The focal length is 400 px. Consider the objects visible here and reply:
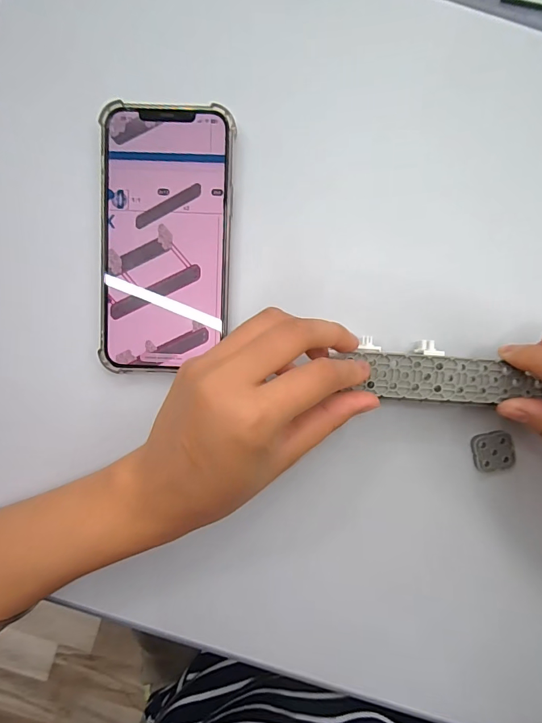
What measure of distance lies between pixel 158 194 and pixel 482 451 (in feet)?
0.86

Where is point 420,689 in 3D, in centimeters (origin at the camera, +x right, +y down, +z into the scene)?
(10.6, 23.3, 28.2)

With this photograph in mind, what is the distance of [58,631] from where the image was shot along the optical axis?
0.90m

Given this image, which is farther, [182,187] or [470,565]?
[470,565]

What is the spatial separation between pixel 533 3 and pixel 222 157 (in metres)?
0.22

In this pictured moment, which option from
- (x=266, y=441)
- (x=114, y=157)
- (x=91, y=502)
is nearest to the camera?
(x=266, y=441)

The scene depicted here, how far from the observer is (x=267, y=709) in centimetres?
28.1

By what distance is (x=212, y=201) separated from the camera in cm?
24.5

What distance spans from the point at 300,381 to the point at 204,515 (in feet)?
0.28

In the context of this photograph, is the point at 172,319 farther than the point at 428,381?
Yes

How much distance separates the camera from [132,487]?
204 millimetres

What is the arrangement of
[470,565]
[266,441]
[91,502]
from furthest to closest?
[470,565] > [91,502] > [266,441]

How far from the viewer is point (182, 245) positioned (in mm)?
248

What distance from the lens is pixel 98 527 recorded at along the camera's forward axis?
20.3 cm

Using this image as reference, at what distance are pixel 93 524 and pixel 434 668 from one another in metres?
0.26

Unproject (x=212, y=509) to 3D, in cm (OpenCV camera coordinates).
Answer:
(-2.9, 7.4, 19.8)

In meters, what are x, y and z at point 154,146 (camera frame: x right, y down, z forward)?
(-0.071, -0.132, 0.243)

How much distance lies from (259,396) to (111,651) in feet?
3.56

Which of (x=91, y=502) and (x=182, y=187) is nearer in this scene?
(x=91, y=502)

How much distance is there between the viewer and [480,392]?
0.23 meters

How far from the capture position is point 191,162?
0.24 metres

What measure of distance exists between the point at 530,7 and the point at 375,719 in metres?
0.48

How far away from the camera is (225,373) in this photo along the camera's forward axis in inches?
6.81
